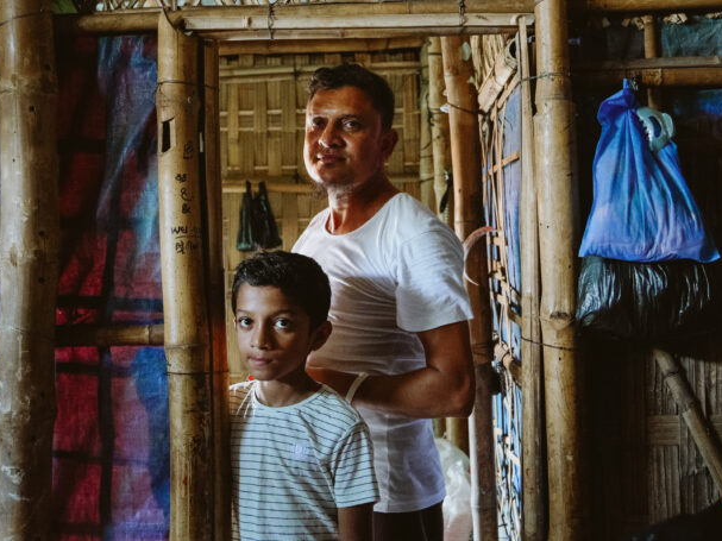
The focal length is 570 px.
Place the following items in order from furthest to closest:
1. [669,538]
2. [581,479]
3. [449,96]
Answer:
[449,96] > [581,479] > [669,538]

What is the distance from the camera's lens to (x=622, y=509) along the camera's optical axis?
2233mm

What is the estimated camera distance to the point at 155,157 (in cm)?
203

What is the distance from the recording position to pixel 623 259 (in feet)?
6.49

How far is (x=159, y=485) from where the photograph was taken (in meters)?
2.04

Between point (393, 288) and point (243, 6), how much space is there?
109 cm

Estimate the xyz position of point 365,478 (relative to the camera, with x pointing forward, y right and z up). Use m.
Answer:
(1.53, 0.01, -0.56)

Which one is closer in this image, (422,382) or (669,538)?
(669,538)

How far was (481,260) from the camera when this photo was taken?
12.1 feet

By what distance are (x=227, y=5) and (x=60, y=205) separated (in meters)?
0.92

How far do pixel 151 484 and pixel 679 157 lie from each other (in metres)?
2.32

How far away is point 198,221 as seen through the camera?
6.20 feet

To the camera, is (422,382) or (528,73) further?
(528,73)

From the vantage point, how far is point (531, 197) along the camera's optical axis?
7.16 ft

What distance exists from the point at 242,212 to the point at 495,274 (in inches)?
150

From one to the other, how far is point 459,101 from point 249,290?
8.33ft

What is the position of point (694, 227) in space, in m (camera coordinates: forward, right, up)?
(1.94, 1.13, 0.15)

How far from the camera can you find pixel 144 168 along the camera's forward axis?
2.04 m

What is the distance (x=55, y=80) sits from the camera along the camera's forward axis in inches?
76.0

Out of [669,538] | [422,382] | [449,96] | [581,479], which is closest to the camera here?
[669,538]

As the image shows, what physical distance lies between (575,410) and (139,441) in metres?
1.58

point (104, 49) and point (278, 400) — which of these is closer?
point (278, 400)

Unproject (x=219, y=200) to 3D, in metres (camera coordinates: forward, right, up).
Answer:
(1.99, -0.50, 0.25)
